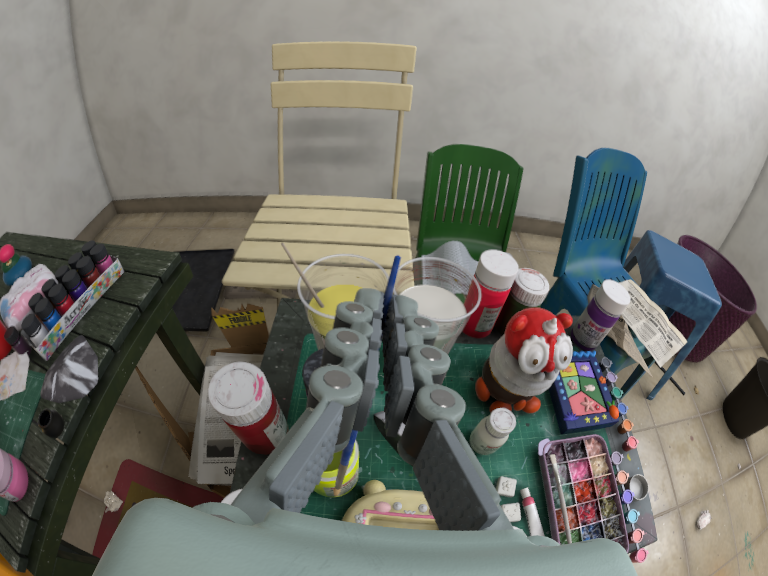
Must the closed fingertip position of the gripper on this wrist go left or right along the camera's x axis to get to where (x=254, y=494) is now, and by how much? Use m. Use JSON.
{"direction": "left", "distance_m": 0.026}

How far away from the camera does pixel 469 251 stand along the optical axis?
2.989 feet

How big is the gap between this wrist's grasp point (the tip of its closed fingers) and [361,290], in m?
0.021

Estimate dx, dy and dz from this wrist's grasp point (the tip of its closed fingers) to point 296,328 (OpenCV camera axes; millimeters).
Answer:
(-135, 44, 356)

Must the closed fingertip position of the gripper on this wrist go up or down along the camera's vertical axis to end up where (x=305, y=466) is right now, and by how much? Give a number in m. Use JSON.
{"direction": "down", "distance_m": 0.019}

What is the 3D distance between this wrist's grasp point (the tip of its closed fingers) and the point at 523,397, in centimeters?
33.4

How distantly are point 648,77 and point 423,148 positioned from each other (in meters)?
1.102

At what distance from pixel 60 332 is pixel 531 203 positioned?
65.96 inches

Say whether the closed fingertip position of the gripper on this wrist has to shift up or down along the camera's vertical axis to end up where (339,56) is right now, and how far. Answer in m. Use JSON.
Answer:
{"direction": "up", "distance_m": 0.521}

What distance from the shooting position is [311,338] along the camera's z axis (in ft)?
1.609

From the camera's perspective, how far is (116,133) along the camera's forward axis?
3.758ft

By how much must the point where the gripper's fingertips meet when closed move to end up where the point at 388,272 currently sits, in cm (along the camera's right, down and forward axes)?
(0.8, -4.6, 43.5)

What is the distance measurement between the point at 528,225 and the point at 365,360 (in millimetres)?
1602

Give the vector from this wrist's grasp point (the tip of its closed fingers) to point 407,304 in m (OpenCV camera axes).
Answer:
(0.011, -0.011, 0.002)

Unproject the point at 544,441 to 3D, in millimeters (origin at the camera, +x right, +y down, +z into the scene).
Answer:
(208, 199, 368)

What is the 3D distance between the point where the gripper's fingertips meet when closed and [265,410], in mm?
216

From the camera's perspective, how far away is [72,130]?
98.1 cm

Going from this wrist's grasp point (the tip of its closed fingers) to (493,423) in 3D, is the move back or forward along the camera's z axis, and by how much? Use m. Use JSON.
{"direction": "forward", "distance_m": 0.189}

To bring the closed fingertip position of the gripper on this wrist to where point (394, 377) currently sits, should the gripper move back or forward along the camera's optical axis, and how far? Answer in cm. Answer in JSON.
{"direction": "back", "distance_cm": 4.1}

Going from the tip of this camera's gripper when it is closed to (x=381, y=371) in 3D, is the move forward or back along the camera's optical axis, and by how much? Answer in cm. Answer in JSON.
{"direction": "forward", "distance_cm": 31.1}
